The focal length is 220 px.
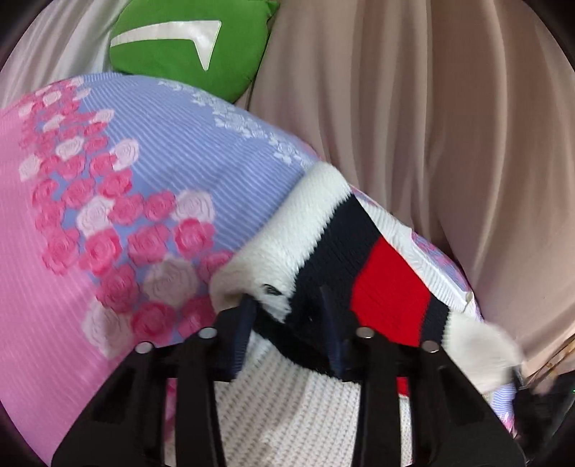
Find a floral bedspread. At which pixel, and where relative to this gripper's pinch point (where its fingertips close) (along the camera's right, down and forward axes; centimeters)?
(108, 201), offset (-15.0, -6.4, 1.1)

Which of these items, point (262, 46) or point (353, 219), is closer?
point (353, 219)

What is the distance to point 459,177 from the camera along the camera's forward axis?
249mm

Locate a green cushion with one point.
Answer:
(187, 47)

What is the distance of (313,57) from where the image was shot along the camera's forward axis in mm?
295

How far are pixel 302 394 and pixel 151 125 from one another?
295 millimetres

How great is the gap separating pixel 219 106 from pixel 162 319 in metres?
0.282

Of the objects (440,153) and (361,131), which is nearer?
(440,153)

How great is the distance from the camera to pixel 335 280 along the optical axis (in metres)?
0.142

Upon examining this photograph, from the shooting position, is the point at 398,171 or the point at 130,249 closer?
the point at 130,249

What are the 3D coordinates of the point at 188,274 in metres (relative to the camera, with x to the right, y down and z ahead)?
(-0.067, 0.027, 0.142)

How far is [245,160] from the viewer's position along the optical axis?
0.219m

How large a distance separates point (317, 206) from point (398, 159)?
0.900ft

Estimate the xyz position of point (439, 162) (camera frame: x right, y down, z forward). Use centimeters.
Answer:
(25.1, -11.9, 28.1)

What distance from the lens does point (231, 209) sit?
182 mm

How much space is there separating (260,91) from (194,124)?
228mm

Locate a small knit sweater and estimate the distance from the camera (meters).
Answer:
(345, 248), 0.159 meters

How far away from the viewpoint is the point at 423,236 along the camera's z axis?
37.8cm

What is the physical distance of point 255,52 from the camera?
312mm

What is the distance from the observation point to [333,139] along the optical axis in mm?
388
